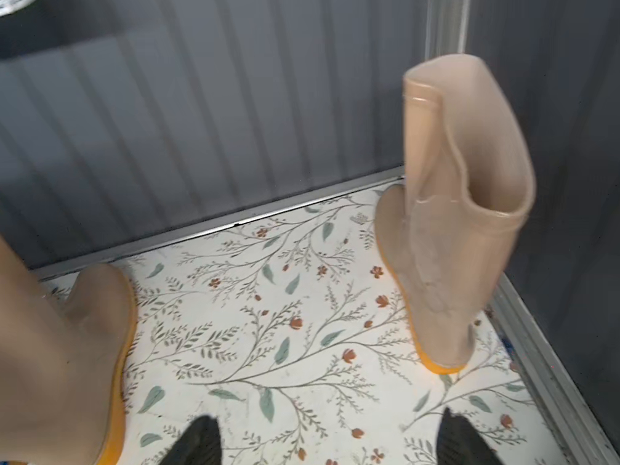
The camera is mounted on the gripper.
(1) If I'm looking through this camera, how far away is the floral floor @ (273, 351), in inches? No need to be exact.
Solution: 19in
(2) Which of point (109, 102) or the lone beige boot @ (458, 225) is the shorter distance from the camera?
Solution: The lone beige boot @ (458, 225)
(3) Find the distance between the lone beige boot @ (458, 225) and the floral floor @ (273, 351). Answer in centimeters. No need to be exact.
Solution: 30cm
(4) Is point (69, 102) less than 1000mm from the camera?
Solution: Yes
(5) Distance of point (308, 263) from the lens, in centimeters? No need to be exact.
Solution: 56cm
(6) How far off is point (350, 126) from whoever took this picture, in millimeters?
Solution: 586mm
